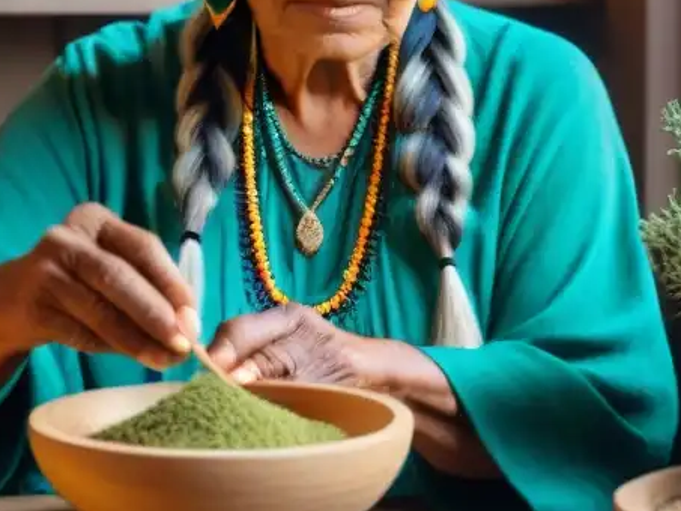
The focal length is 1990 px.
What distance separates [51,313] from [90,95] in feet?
1.42

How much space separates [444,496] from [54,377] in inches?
14.9

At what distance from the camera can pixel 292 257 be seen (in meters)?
1.86

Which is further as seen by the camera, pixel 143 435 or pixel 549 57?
pixel 549 57

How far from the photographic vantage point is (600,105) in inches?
75.4

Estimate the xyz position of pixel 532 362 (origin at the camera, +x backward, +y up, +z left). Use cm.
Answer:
(-166, -9, -16)

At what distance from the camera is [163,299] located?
146 cm

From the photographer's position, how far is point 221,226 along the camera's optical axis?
1857 millimetres

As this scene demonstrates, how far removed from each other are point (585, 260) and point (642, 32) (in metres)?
0.91

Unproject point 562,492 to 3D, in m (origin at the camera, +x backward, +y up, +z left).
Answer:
(-1.60, -0.19, -0.18)

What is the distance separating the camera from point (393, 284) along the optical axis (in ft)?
6.04

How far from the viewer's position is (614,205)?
1.85 m

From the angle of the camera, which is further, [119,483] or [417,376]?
[417,376]

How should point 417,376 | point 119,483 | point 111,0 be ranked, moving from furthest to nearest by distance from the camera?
point 111,0 → point 417,376 → point 119,483

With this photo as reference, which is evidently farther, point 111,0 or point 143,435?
point 111,0

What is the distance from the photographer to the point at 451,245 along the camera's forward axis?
1.81 meters

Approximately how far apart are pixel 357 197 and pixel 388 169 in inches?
1.6

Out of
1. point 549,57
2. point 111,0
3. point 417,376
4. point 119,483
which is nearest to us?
point 119,483

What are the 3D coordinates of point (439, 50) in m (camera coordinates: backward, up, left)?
(-1.88, 0.19, -0.09)

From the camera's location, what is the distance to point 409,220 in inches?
72.6

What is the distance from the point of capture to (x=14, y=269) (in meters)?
1.56

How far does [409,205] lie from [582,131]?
0.18m

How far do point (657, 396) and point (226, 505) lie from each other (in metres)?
0.49
